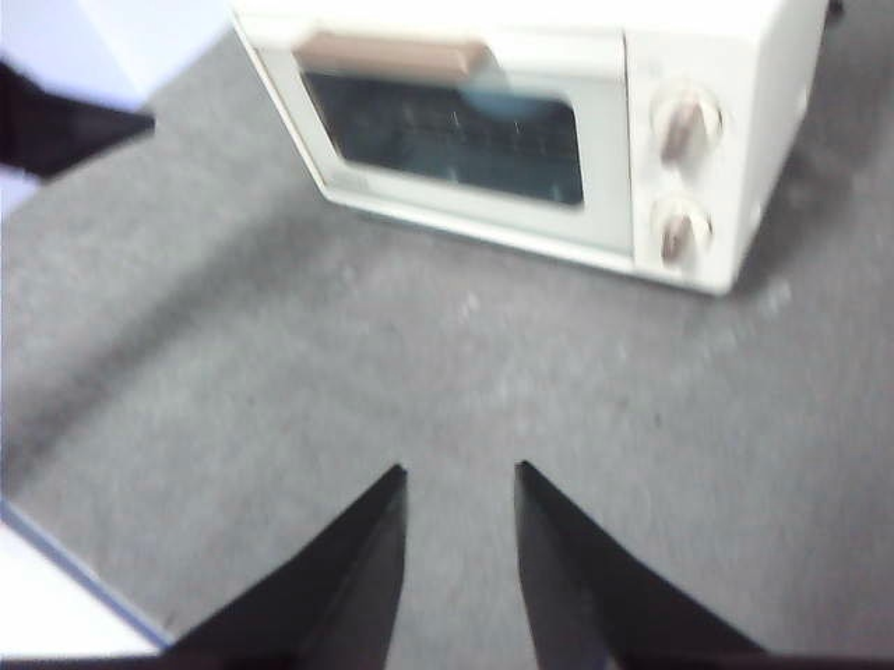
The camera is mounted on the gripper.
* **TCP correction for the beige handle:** left 0.060 metres / up 0.091 metres
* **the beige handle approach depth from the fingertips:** 0.311 metres
